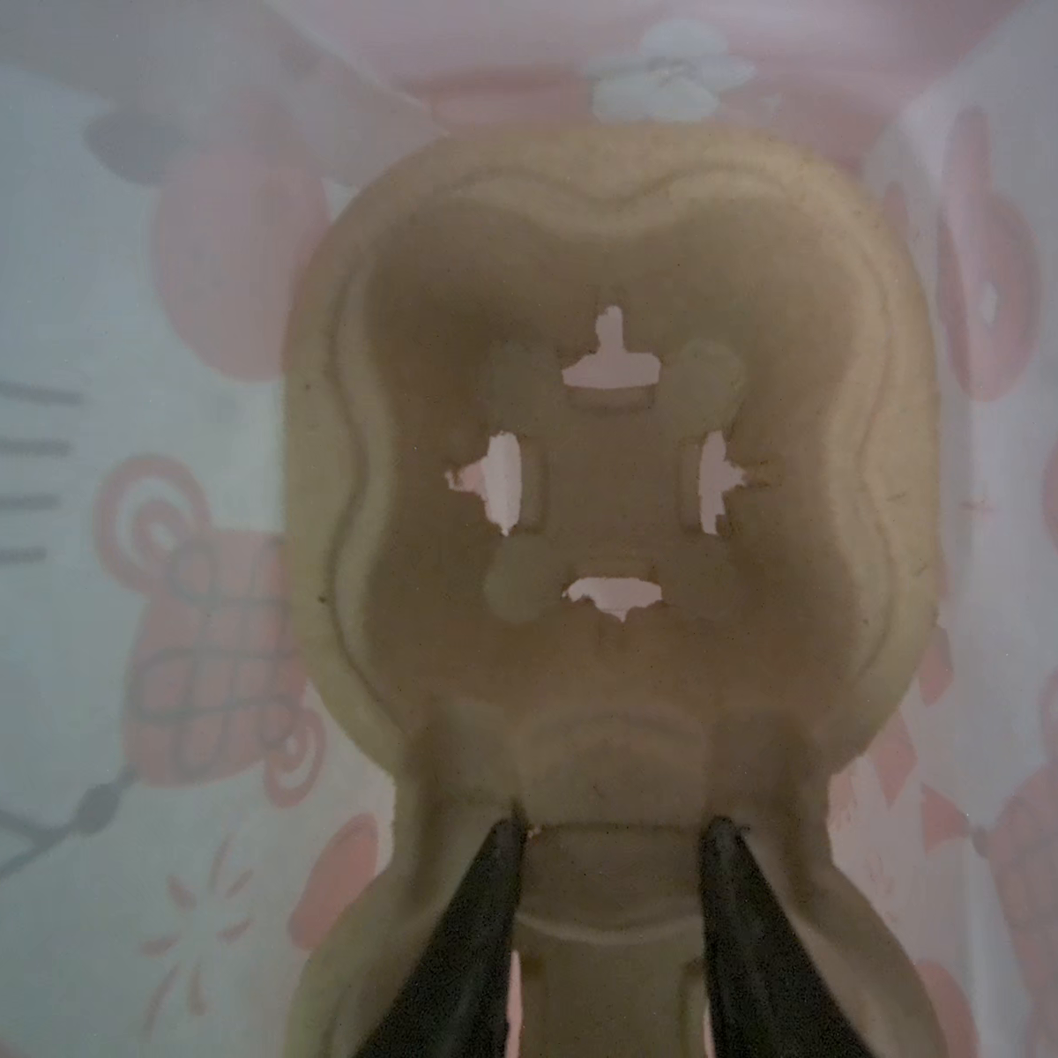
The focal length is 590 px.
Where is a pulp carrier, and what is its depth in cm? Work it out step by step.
Pixel: (630, 248)
Opposite edges: (291, 593), (938, 589)
Apparent size = √((938 - 291)² + (593 - 589)²) = 647 px
Physical size ≈ 11.0 cm
Depth = focal length × physical size / apparent size = 590 × 11.0 / 647 = 10.0 cm
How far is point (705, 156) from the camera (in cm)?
9.7
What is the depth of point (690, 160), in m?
0.097
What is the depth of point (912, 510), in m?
0.098
